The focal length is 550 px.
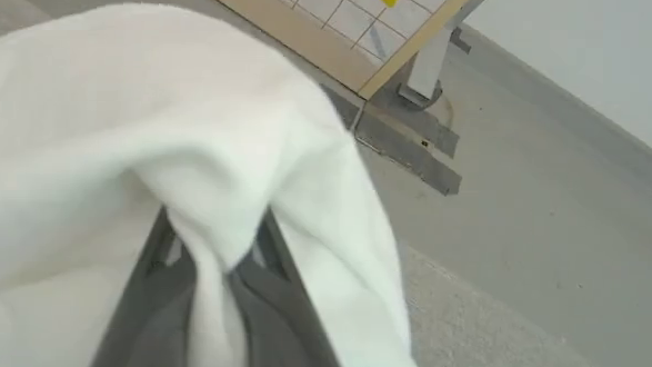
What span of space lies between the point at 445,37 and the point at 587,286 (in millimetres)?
413

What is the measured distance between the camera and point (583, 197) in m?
0.981

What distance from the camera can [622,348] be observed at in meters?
0.881

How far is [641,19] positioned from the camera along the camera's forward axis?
84.1cm

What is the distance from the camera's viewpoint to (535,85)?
979mm

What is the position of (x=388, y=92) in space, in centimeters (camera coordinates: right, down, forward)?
(9.2, -13.9, 87.5)

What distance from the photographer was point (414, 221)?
80.1cm

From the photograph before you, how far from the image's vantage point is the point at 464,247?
824 millimetres

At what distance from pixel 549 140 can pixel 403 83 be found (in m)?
0.327

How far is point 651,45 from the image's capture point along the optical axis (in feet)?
2.838

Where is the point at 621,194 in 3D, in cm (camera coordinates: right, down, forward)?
(47.5, 1.4, 103.2)

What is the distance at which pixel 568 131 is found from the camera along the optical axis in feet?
3.387

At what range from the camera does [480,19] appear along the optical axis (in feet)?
2.998

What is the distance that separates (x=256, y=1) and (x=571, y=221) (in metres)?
0.585

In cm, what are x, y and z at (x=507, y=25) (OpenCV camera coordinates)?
(27.2, -24.5, 90.8)
